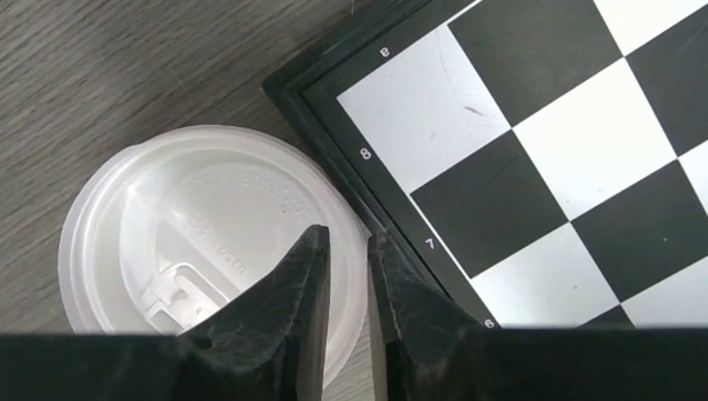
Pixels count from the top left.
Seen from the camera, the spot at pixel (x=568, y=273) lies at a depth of 17.5 centimetres.
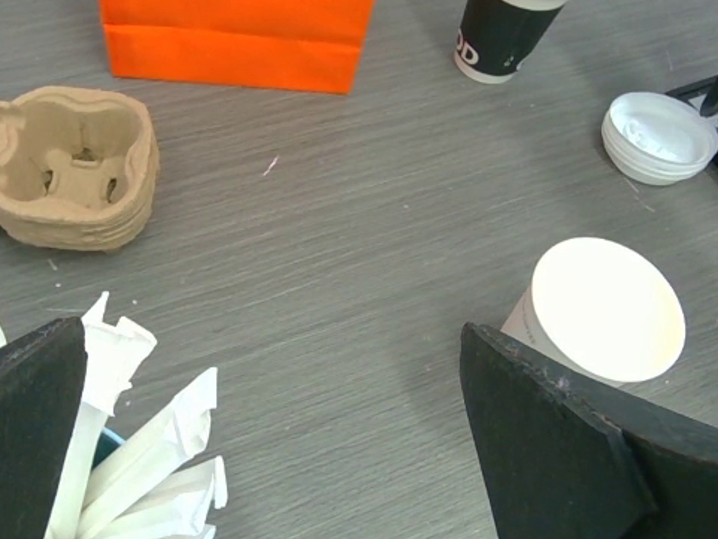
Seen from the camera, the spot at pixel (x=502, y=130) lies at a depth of 58.9 centimetres.
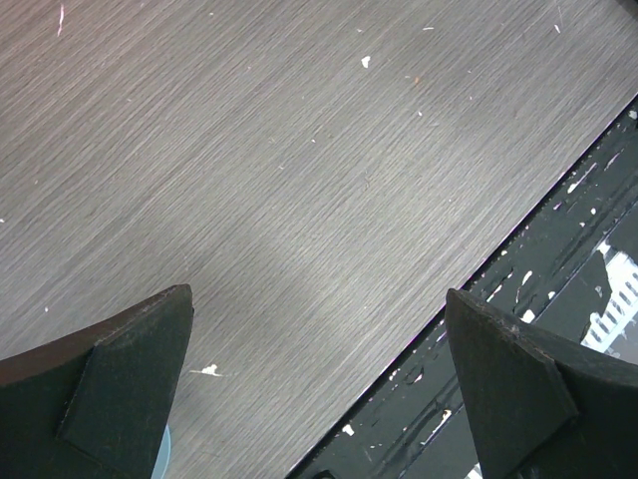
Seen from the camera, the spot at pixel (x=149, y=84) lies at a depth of 33.8 centimetres.
